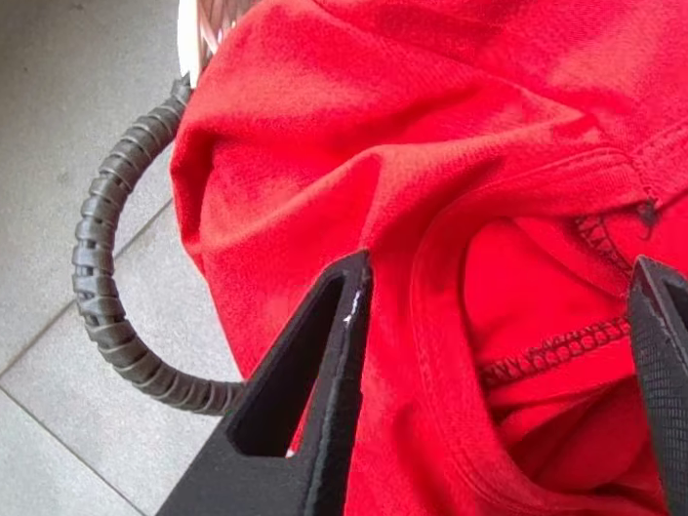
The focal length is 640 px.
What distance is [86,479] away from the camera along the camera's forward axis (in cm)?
77.3

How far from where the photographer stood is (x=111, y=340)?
222 millimetres

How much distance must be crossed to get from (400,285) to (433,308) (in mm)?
10

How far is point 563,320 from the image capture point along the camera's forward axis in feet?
0.467

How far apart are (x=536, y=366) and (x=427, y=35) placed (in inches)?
3.43

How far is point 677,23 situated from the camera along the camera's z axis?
14.1 cm

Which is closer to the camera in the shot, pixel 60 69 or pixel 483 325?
pixel 483 325

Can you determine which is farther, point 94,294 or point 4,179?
point 4,179

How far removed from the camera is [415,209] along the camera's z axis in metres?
0.145

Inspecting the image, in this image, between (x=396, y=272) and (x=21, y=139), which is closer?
(x=396, y=272)

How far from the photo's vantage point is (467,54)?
0.164 m

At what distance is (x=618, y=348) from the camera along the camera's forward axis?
0.137 m

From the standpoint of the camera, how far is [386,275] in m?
0.153

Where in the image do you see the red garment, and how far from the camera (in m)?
(523, 166), 0.142 m

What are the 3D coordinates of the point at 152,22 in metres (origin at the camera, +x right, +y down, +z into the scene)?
(-0.160, -0.202, 0.598)

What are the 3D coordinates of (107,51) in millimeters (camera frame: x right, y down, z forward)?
(-202, -180, 613)

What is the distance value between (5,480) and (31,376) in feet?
0.498

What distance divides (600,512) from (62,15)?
2.014 feet
